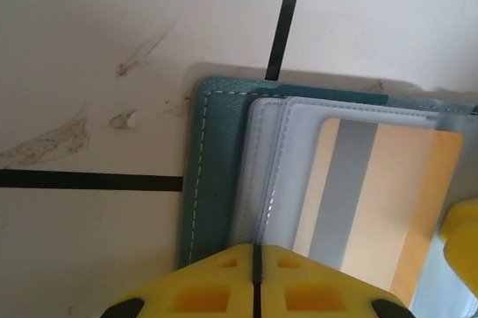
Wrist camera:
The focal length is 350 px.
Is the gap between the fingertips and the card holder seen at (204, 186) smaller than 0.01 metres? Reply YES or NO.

NO

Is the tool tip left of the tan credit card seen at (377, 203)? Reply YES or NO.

YES

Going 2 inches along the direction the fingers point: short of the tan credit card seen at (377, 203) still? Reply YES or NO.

NO

